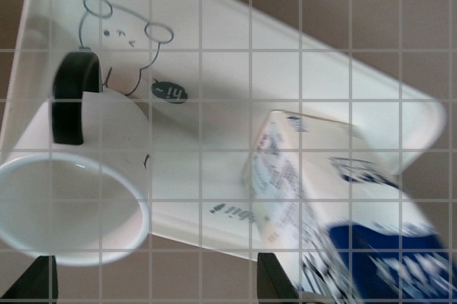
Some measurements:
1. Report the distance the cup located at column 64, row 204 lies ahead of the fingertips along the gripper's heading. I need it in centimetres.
6.1
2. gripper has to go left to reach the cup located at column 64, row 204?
Yes.
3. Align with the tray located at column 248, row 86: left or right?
right
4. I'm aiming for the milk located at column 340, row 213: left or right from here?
right
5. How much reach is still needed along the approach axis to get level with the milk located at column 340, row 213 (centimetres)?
1.8
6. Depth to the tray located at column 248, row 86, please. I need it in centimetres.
24.1
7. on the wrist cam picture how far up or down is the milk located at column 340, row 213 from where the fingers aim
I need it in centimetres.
1.8 up
